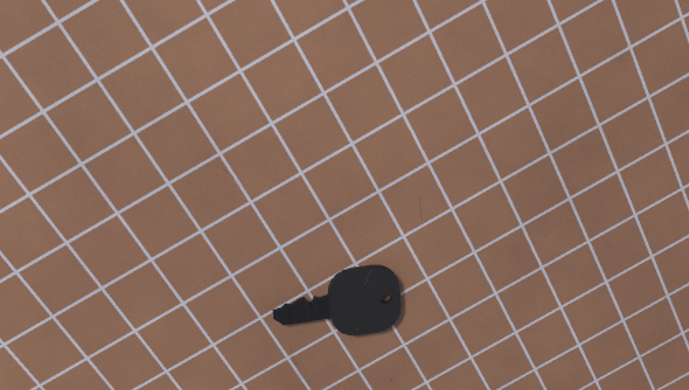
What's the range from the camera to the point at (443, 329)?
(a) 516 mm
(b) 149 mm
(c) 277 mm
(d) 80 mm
c
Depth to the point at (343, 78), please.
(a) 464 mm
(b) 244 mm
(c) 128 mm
b
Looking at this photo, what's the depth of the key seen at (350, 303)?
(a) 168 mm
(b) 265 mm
b
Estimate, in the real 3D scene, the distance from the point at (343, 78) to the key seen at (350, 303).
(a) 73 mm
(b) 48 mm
a
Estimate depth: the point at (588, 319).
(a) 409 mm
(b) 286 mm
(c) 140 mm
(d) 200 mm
b
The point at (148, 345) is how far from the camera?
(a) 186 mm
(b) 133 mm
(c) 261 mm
c
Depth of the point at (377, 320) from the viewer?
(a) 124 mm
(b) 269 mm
b
